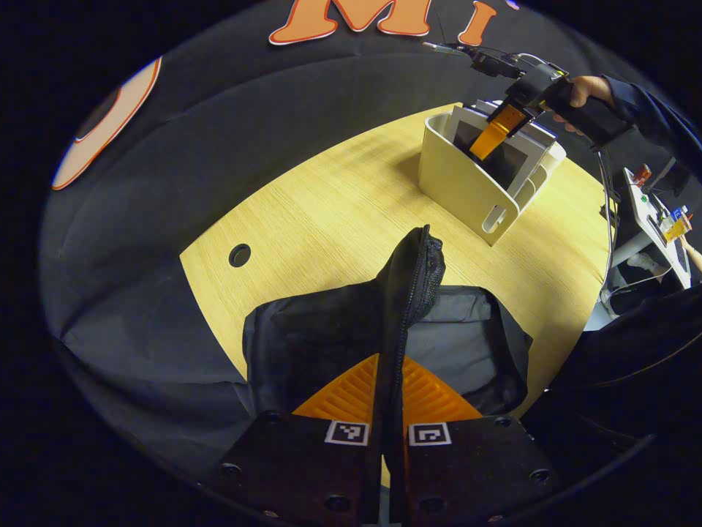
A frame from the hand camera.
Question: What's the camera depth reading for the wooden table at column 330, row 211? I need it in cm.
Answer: 46.8

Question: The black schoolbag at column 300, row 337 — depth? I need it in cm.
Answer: 30.3

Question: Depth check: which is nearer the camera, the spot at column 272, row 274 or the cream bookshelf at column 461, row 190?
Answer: cream bookshelf at column 461, row 190

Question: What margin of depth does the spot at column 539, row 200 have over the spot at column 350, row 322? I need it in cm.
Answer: 11.7

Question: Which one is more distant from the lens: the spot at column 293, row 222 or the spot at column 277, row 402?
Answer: spot at column 293, row 222

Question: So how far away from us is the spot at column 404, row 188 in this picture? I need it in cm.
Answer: 47.6

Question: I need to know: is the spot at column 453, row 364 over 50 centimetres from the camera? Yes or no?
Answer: No.

